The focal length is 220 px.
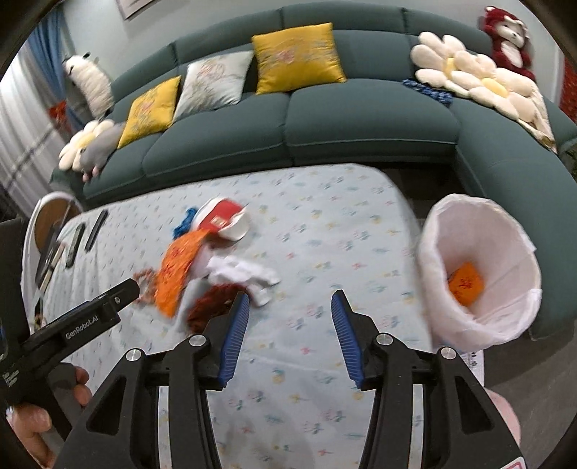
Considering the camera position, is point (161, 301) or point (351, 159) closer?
point (161, 301)

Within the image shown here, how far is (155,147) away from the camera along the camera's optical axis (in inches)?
35.25

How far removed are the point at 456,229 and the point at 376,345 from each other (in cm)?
40.7

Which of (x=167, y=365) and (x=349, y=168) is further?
(x=349, y=168)

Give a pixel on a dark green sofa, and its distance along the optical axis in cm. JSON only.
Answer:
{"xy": [361, 119], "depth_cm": 67.8}

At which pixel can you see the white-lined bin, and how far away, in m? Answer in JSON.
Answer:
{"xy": [480, 271], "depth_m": 0.350}

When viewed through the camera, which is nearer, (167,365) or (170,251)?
(167,365)

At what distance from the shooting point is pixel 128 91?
1.071 m

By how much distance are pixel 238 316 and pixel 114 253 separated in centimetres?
52.8

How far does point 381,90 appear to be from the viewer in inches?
29.02

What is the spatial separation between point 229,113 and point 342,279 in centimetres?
89.3

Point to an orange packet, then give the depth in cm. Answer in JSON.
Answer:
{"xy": [465, 283], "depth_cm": 36.5}

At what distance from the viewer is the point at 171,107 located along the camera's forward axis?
100.0cm

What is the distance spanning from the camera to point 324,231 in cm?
35.0

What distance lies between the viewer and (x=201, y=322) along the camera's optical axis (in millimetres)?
254

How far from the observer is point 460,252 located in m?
0.382

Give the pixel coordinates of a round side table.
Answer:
(51,213)

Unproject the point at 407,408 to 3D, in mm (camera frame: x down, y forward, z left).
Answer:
(47, 44, -33)

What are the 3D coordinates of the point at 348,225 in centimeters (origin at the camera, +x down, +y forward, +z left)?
(-2.8, 34.8, -9.2)

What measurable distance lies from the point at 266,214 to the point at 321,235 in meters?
0.110

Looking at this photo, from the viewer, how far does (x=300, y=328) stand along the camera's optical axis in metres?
0.272
